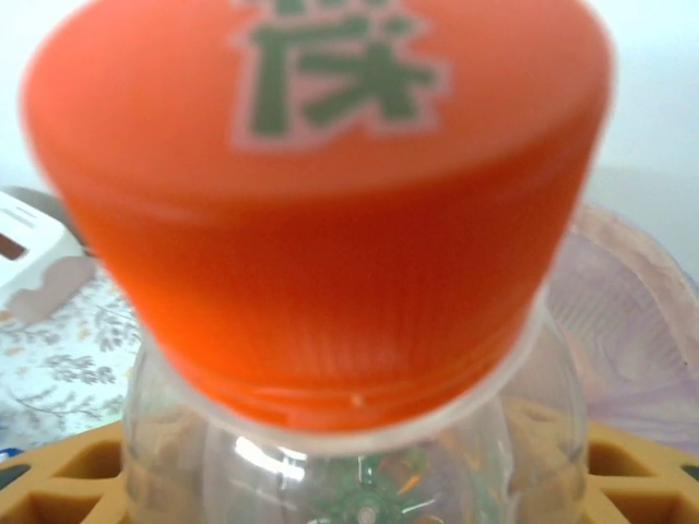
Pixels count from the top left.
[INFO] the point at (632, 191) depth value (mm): 414
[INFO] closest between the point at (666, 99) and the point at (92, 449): point at (92, 449)
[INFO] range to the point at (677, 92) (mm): 332
